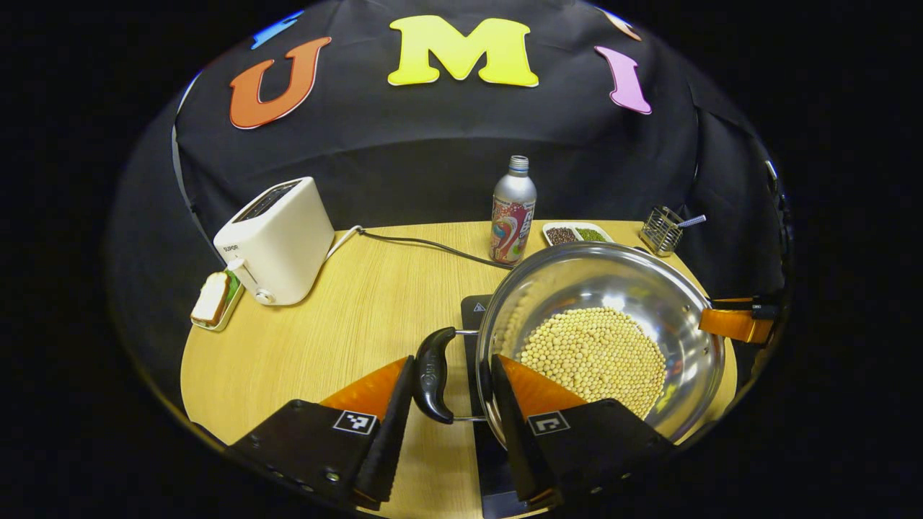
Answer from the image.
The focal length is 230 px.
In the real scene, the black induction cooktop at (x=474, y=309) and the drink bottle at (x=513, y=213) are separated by 152 millimeters, point to point.
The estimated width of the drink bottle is 58 millimeters.
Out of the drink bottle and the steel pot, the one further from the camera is the drink bottle.
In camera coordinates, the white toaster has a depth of 228 millimeters.
